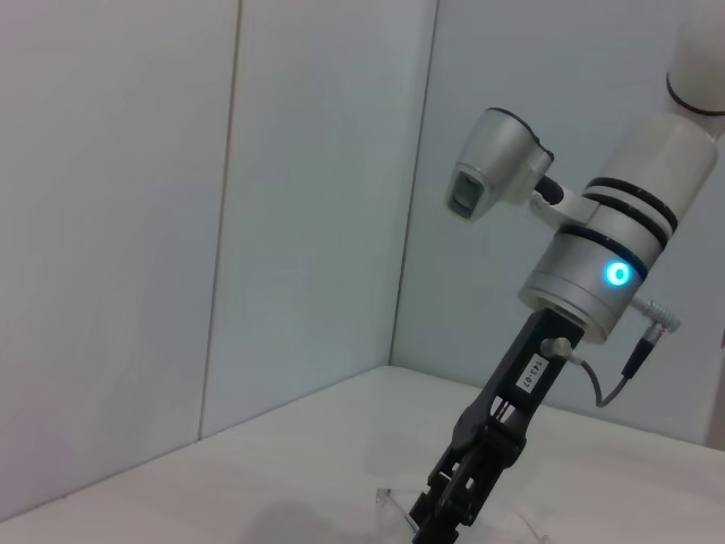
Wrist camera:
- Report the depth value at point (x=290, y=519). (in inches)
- 20.0 in.
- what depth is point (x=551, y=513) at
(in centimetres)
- 57.3 cm.
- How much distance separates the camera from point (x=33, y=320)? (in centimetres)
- 44.7 cm.
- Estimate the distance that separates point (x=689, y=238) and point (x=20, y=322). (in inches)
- 27.5 in.
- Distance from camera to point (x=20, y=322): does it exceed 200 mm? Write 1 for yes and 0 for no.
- 1
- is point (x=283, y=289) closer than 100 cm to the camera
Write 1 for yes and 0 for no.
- 1
